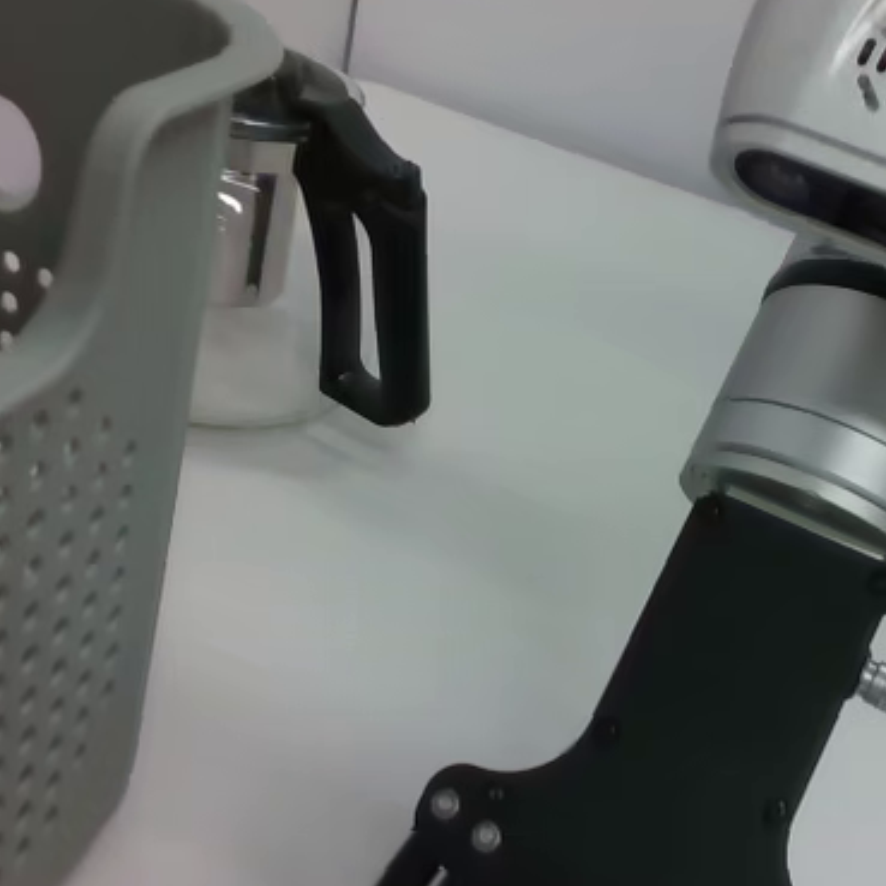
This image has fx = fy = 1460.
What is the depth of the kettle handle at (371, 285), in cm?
48.8
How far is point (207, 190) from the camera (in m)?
0.28
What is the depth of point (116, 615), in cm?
30.8
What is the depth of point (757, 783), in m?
0.25
